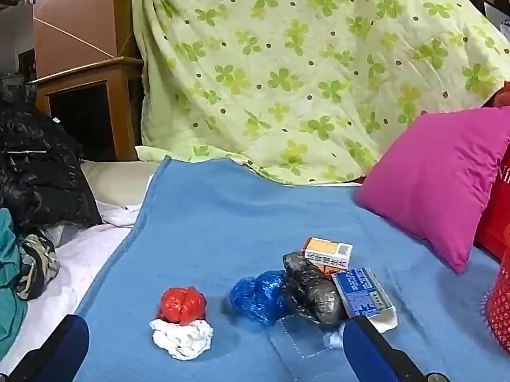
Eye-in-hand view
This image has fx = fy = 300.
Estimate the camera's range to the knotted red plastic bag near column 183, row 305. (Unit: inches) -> 14.6 inches
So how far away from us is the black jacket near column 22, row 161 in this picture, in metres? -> 0.630 metres
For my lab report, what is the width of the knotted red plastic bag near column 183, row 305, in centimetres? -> 5.9 centimetres
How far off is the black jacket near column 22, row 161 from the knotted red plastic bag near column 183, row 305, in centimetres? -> 57.8 centimetres
